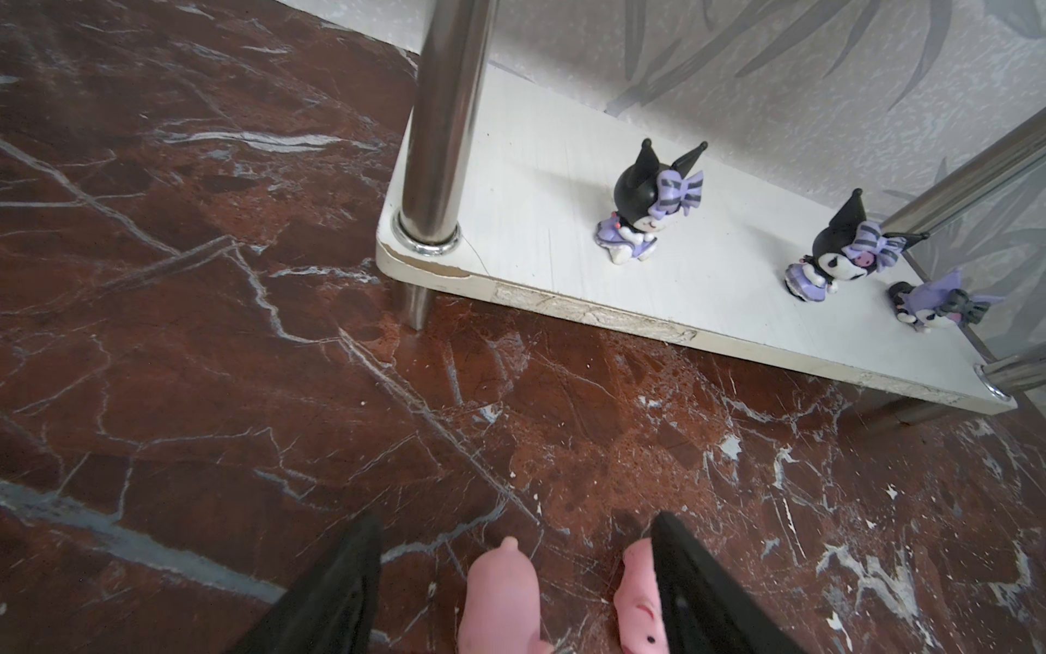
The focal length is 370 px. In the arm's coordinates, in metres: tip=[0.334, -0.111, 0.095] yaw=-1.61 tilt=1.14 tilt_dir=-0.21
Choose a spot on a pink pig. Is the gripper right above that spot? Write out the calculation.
Pink pig: at (503, 598)
Going straight down, the gripper lands at: (447, 572)
Error right in the image ≈ 0.017 m
Error up in the image ≈ -0.009 m
Image right, in the arm's axes = (cos(yaw), sin(yaw)) = (cos(-1.61), sin(-1.61)) = (-0.039, -0.999)
Image up, in the arm's axes = (-sin(yaw), cos(yaw)) = (0.999, -0.039)
Move = error right × image right + error up × image up = 0.017 × (-0.039, -0.999) + (-0.009) × (0.999, -0.039) = (-0.010, -0.017) m
Goal = tip + move = (0.334, -0.111) + (-0.010, -0.017) = (0.324, -0.128) m
Length of the move = √((-0.010)² + (-0.017)²) = 0.01972 m
Lined up (within 0.02 m)? 0.01972 < 0.02, so yes
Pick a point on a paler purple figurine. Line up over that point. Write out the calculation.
Paler purple figurine: at (655, 194)
Going straight down, the gripper lands at: (447, 572)
Error right in the image ≈ 0.058 m
Error up in the image ≈ 0.132 m
Image right, in the arm's axes = (cos(yaw), sin(yaw)) = (cos(-1.61), sin(-1.61)) = (-0.039, -0.999)
Image up, in the arm's axes = (-sin(yaw), cos(yaw)) = (0.999, -0.039)
Move = error right × image right + error up × image up = 0.058 × (-0.039, -0.999) + 0.132 × (0.999, -0.039) = (0.130, -0.063) m
Goal = tip + move = (0.334, -0.111) + (0.130, -0.063) = (0.464, -0.174) m
Length of the move = √(0.130² + (-0.063)²) = 0.144 m
Lined up to begin with (within 0.02 m)? 0.144 ≥ 0.02, so no
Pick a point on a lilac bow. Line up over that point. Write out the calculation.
Lilac bow: at (869, 241)
Going straight down, the gripper lands at: (447, 572)
Error right in the image ≈ 0.203 m
Error up in the image ≈ 0.147 m
Image right, in the arm's axes = (cos(yaw), sin(yaw)) = (cos(-1.61), sin(-1.61)) = (-0.039, -0.999)
Image up, in the arm's axes = (-sin(yaw), cos(yaw)) = (0.999, -0.039)
Move = error right × image right + error up × image up = 0.203 × (-0.039, -0.999) + 0.147 × (0.999, -0.039) = (0.139, -0.209) m
Goal = tip + move = (0.334, -0.111) + (0.139, -0.209) = (0.473, -0.320) m
Length of the move = √(0.139² + (-0.209)²) = 0.251 m
Lined up to begin with (within 0.02 m)? 0.251 ≥ 0.02, so no
